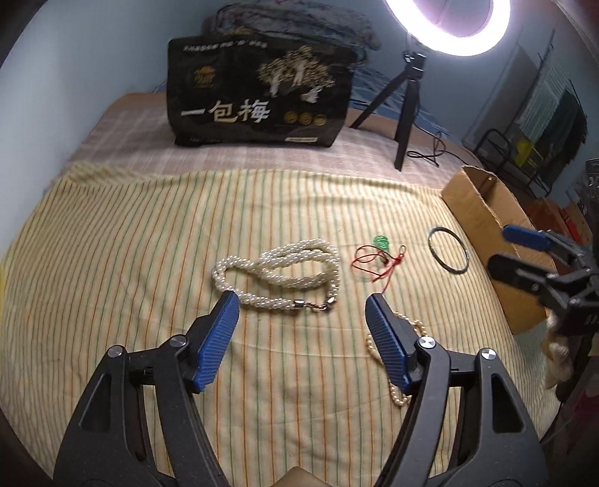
In this image, the depth of the spot at pixel [450, 83] is roughly 125.5 cm.
The spot at pixel [189, 234] lies at roughly 18.7 cm from the camera.
From the lens, the spot at pixel [461, 128] is about 159.7 cm away.
Seen from the camera, the spot at pixel [244, 235] lies at a depth of 20.0 cm.
The distance from the camera to the spot at pixel [442, 70] comes out to 117.8 cm.
From the camera's viewpoint, the farther of the spot at pixel [444, 251] and the spot at pixel [184, 208] is the spot at pixel [444, 251].
